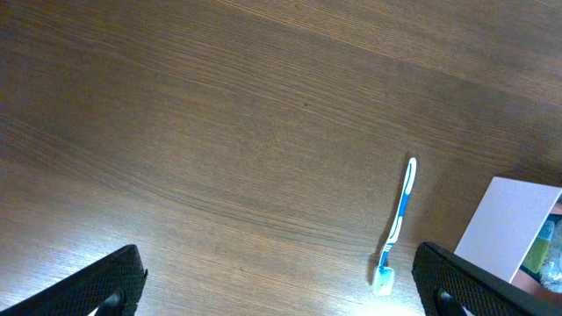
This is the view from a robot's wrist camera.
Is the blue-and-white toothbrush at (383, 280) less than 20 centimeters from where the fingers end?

No

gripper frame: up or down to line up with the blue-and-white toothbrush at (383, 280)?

Down

